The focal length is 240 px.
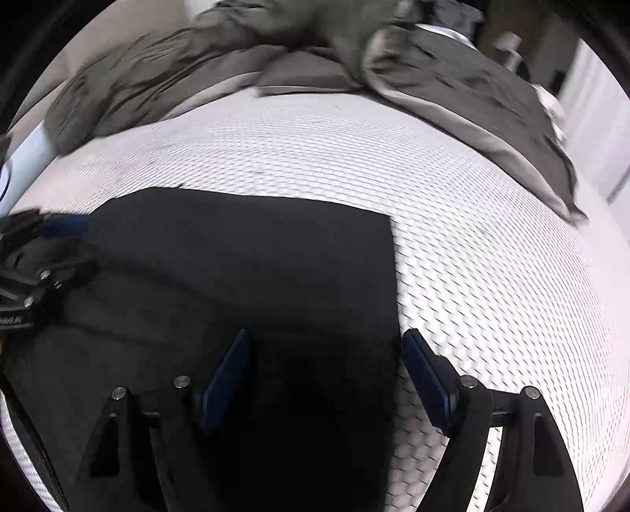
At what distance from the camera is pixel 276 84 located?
33.1 cm

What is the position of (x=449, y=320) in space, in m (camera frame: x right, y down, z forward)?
(0.086, 0.034, 0.150)

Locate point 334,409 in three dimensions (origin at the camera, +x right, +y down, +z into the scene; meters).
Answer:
(0.005, 0.071, 0.111)

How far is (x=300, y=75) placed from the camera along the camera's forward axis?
327 mm

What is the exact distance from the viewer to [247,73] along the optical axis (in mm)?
346

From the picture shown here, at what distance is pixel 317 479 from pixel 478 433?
0.086 metres

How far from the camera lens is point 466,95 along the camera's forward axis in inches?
14.07

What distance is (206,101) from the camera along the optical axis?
1.086 feet

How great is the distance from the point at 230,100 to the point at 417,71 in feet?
1.268

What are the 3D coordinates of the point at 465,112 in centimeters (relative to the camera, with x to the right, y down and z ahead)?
(26.2, -29.6, 32.5)

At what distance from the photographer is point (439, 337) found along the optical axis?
143 mm

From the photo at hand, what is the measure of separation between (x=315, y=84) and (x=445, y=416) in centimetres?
46.8

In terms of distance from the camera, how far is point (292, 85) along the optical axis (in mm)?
333

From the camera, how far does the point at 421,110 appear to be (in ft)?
1.051

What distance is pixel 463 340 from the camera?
0.143 m
